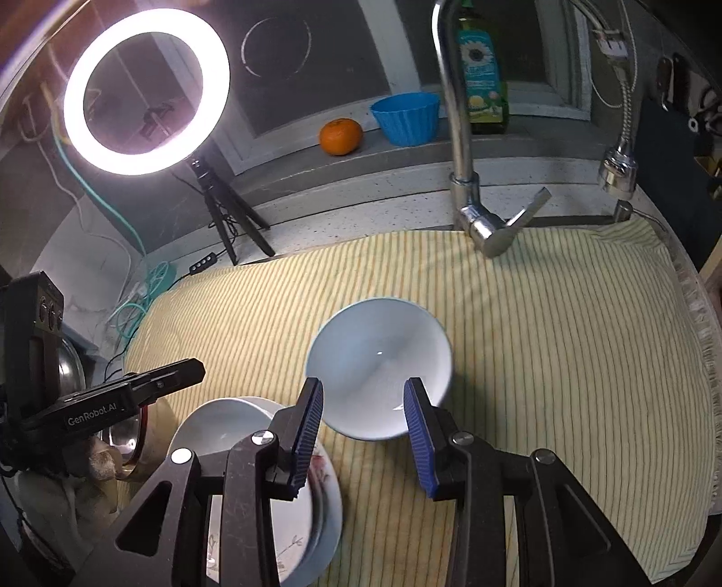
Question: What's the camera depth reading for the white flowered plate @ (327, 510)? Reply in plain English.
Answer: Along the camera's viewing axis, the white flowered plate @ (327, 510) is 0.172m out.

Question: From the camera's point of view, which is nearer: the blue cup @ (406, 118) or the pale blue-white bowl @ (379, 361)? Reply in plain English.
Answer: Of the two, the blue cup @ (406, 118) and the pale blue-white bowl @ (379, 361), the one nearest the camera is the pale blue-white bowl.

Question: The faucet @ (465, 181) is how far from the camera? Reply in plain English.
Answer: The faucet @ (465, 181) sits 0.262m from the camera.

